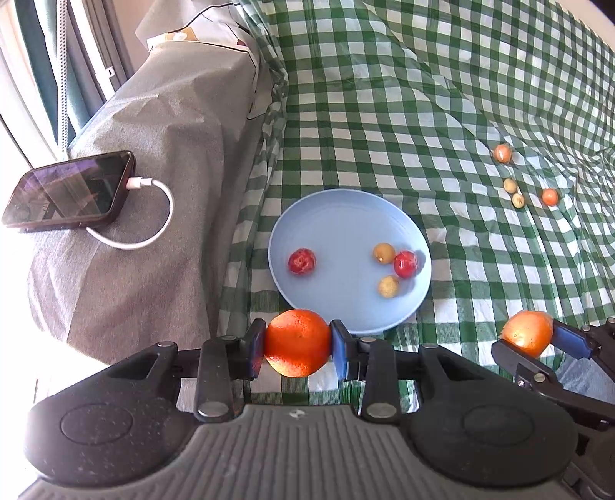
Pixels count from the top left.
Comparing the blue plate @ (338, 215) and the orange @ (297, 342), the smaller distance from the camera belongs to the orange.
Between the phone @ (69, 192) and point (452, 175), the nearer to the camera turns out to be the phone @ (69, 192).
Relative to the camera, point (161, 189) sits at a depth of 22.0cm.
Point (271, 441) sits 4.9cm from the camera.
The distance separating the blue plate @ (338, 215) and the phone @ (69, 192) is roughly 31.6cm.
